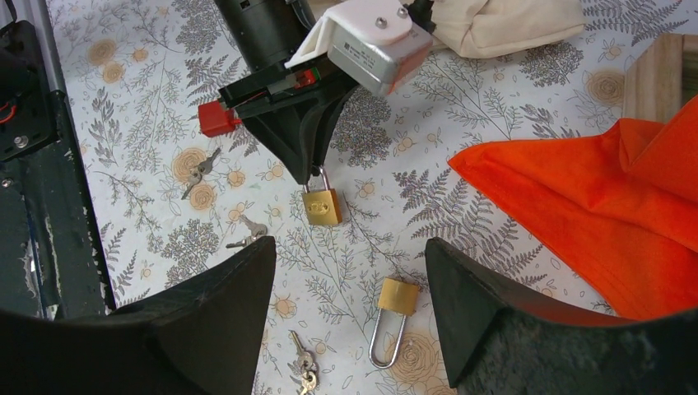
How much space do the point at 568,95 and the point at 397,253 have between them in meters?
0.228

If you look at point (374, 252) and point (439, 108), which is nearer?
point (374, 252)

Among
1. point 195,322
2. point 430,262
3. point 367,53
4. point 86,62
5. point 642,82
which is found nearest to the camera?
point 195,322

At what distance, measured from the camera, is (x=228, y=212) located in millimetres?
353

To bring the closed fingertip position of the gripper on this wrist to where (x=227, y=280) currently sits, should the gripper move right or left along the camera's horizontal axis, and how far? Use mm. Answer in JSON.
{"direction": "left", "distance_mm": 33}

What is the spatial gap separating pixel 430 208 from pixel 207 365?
0.270m

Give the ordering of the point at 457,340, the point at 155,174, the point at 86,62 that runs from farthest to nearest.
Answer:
the point at 86,62, the point at 155,174, the point at 457,340

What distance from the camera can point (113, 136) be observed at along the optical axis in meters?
0.400

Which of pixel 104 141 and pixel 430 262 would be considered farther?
pixel 104 141

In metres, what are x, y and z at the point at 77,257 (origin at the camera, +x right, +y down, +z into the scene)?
(-0.281, 0.058, 0.360)

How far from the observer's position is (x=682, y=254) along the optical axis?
240 mm

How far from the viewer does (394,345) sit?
298mm

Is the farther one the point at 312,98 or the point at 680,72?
the point at 680,72

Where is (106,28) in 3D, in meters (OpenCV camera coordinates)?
(-0.316, -0.223, 0.452)

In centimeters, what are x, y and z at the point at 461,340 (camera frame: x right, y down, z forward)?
(3.1, 3.9, 10.0)

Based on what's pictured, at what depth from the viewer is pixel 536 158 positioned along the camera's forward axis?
0.991 feet

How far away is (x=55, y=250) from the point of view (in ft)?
1.199

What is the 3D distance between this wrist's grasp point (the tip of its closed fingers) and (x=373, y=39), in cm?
9.9

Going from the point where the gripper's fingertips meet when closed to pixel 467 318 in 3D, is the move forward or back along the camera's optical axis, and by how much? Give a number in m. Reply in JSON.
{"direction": "back", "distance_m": 0.054}

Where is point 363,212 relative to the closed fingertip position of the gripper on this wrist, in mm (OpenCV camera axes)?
(11, -8, 186)

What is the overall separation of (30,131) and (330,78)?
401mm

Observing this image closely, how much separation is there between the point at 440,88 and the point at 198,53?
285mm

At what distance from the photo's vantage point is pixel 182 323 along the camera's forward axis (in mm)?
69

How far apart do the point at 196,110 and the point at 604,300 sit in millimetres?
434

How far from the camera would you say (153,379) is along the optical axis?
6.0cm

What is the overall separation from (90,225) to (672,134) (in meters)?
0.486

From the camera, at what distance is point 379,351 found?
29.8 centimetres
